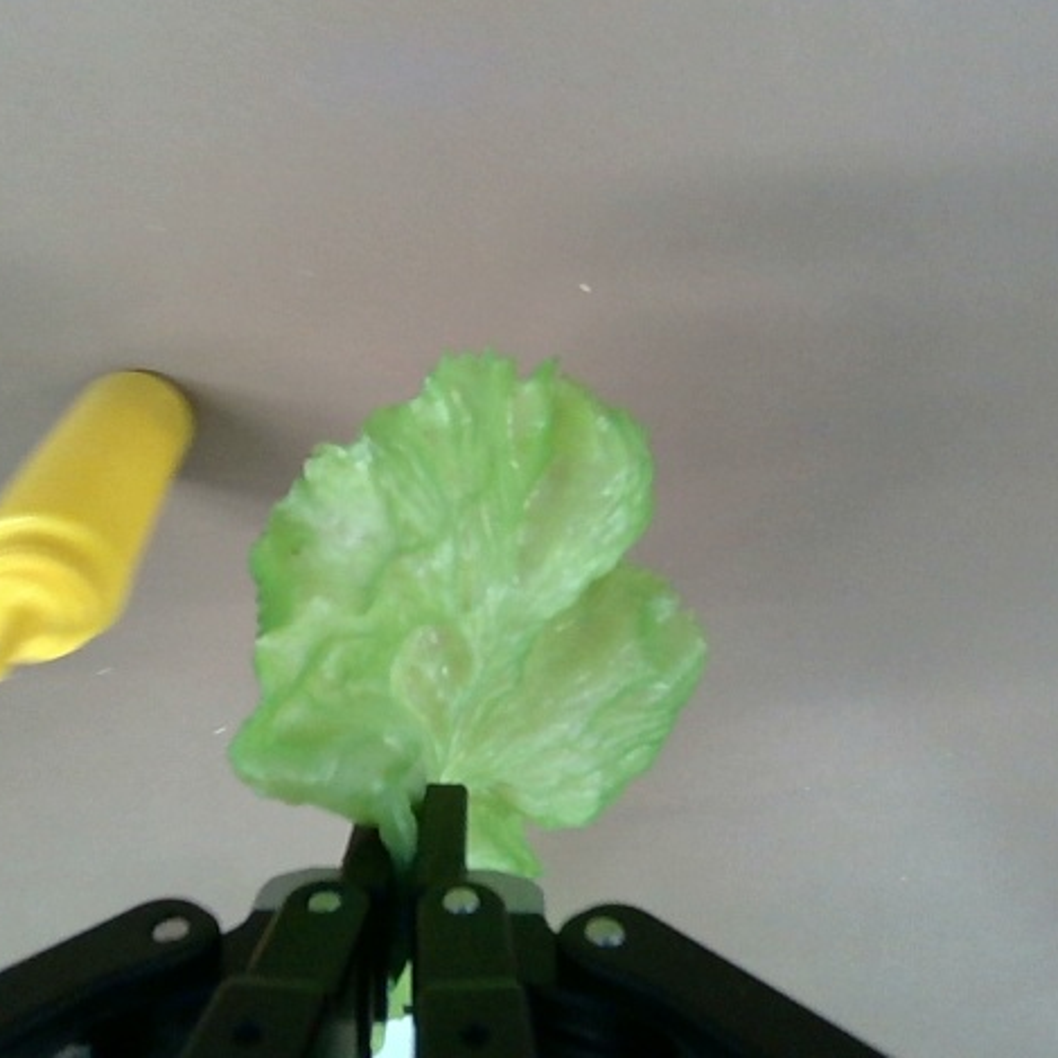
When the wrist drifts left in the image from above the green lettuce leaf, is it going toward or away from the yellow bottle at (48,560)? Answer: toward
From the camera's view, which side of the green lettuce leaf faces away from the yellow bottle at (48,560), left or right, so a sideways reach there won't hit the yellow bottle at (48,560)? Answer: right
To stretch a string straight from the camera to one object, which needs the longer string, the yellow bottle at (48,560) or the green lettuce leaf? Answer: the yellow bottle
